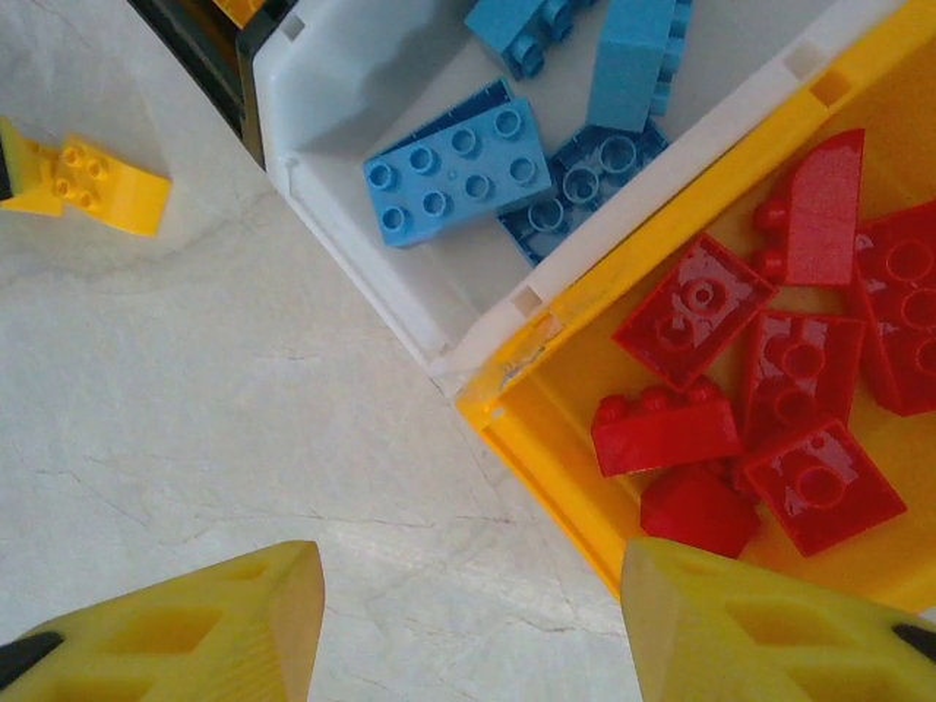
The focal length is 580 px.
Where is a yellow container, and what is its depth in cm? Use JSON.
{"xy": [531, 401], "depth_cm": 22.2}
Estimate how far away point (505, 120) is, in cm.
19.5
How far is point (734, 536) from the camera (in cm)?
20.5
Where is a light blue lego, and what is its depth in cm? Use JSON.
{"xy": [478, 167], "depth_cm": 19.9}
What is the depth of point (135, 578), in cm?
32.9
